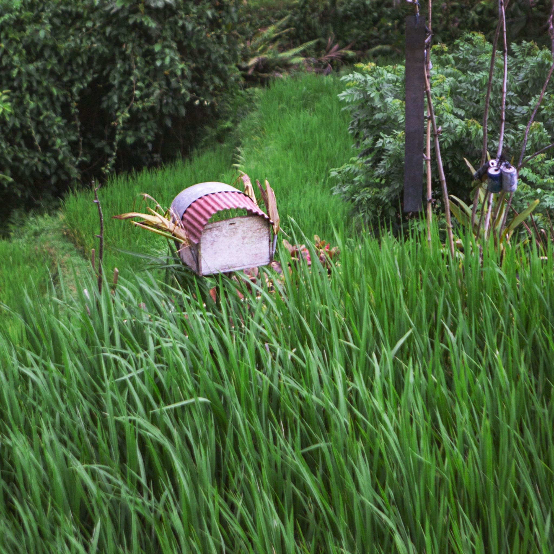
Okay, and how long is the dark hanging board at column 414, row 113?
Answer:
0.89 metres
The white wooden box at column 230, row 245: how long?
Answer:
0.42 metres
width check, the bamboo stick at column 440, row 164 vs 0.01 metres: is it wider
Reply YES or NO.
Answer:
YES
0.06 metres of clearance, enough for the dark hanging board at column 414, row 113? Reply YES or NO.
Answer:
NO
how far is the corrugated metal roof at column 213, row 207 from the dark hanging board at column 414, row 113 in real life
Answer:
1.02 metres
